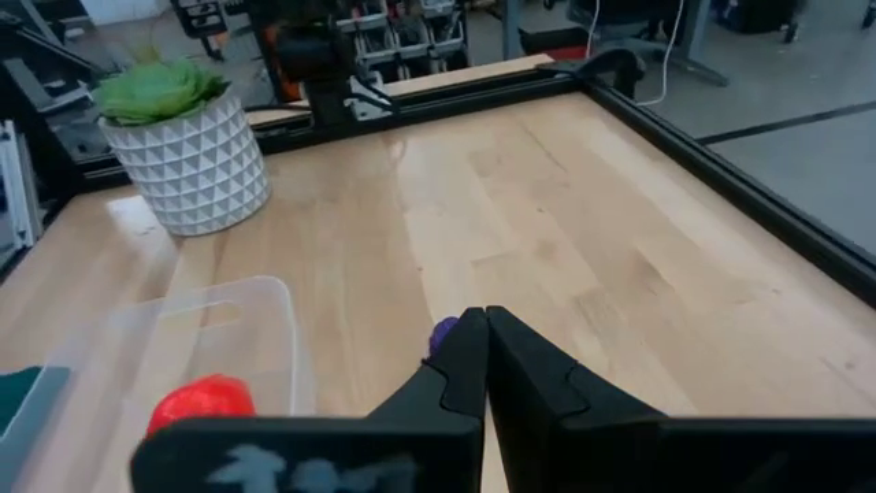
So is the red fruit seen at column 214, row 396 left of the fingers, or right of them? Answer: The answer is left.
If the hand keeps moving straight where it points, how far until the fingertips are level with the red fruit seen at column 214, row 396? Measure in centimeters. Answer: Close to 11.3 cm.
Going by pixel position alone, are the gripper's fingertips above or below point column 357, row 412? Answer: In the image, the gripper's fingertips are above point column 357, row 412.
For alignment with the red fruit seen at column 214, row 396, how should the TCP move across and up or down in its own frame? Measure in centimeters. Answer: You'd move 14.2 cm to the left and 11.3 cm down.
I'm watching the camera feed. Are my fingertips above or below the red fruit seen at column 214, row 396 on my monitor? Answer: In the camera image, the fingertips are above the red fruit seen at column 214, row 396.
